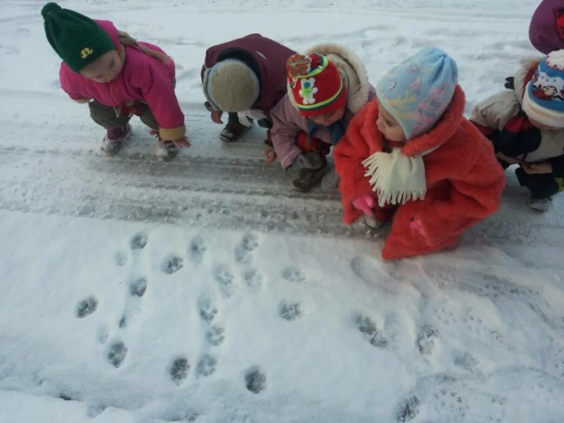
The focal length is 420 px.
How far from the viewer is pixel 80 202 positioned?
2.16 meters

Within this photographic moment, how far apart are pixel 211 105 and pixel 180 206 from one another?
0.53 metres

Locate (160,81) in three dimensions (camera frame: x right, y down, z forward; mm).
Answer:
(-596, -642, 2043)

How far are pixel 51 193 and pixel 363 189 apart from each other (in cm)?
165

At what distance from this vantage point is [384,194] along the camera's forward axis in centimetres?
148

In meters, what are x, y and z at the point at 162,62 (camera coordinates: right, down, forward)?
(-0.61, -0.77, 2.13)

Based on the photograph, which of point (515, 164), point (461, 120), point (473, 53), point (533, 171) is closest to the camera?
point (461, 120)

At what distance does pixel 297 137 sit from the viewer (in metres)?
2.09

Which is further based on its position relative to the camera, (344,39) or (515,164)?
(344,39)

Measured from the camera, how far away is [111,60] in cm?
186

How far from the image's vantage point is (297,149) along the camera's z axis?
2.04 m

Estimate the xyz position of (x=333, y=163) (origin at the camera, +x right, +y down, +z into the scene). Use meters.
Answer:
(0.28, -0.26, 2.26)

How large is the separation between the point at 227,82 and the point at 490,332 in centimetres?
147

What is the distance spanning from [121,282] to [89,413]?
524 millimetres

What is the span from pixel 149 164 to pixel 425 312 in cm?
164

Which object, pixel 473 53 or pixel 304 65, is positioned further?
pixel 473 53

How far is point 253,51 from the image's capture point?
6.26 ft

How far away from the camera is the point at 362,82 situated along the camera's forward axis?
1.76 meters

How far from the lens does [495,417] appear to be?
1.43m

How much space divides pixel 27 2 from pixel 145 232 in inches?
134

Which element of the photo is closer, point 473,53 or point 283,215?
point 283,215

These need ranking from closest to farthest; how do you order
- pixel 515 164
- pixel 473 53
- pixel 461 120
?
pixel 461 120
pixel 515 164
pixel 473 53

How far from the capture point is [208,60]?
1.96 metres
